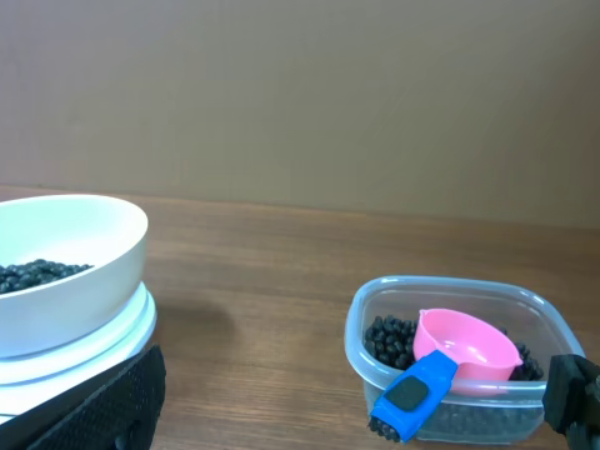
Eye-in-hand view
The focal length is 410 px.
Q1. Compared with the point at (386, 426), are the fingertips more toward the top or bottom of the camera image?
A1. Top.

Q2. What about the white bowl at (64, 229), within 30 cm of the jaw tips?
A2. No.

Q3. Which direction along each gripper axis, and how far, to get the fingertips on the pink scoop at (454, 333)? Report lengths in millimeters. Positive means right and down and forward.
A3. (70, 136, 179)

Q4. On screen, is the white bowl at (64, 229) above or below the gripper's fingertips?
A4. Above.

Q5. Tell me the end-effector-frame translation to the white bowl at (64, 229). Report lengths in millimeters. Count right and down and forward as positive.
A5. (-277, 87, 262)

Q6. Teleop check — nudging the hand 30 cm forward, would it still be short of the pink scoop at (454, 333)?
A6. No.

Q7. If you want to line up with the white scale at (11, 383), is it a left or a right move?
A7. left

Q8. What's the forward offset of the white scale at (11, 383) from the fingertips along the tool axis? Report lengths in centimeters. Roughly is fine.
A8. 13

